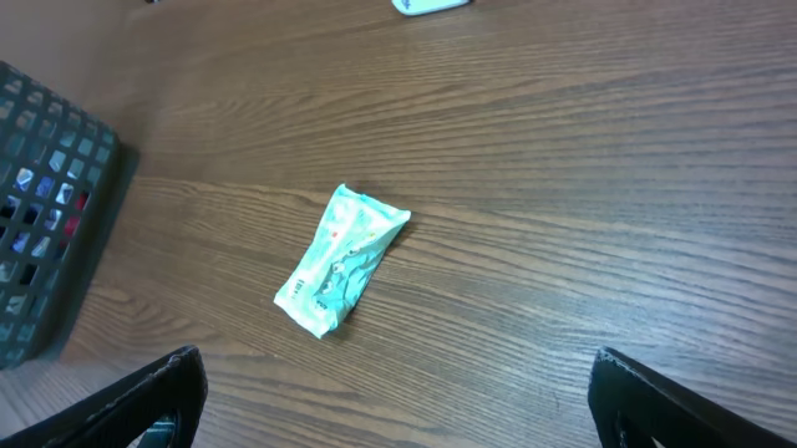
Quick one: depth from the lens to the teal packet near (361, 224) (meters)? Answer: approx. 0.333 m
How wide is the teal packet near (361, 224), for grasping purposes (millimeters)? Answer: approx. 57 mm
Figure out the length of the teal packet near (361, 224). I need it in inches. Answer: approx. 4.9 in
